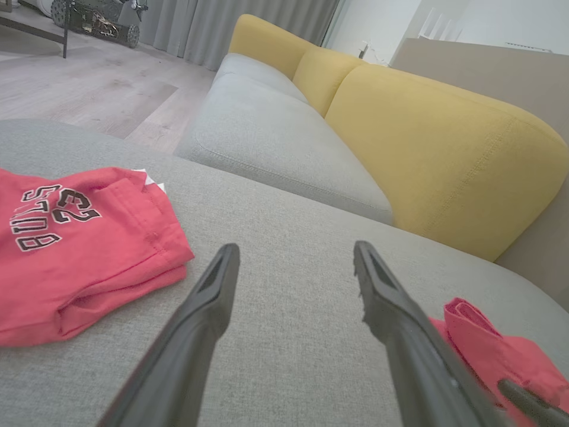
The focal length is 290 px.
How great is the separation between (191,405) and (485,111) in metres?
0.84

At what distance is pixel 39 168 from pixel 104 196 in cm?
12.6

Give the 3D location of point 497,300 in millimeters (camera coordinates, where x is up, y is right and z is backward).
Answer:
(-134, 328, -421)

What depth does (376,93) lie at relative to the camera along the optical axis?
3.753 feet

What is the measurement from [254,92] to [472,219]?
2.884 ft

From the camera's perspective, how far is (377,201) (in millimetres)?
745

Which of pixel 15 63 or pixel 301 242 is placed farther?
pixel 15 63

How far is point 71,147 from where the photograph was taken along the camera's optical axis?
35.6 cm

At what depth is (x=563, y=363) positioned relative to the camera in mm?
349

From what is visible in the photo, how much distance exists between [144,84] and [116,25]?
1.19 metres

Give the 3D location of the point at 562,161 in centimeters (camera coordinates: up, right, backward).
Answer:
(12.7, 66.1, -65.0)

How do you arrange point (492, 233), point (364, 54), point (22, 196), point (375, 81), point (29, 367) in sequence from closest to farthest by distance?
1. point (29, 367)
2. point (22, 196)
3. point (492, 233)
4. point (375, 81)
5. point (364, 54)

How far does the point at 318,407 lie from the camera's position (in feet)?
0.64

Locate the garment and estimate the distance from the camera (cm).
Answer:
(484, 343), 21.8 cm

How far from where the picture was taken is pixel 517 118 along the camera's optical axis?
0.62m

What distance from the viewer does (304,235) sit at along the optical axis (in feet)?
1.19

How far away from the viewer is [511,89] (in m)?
0.94

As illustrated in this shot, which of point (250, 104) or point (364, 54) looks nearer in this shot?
point (250, 104)
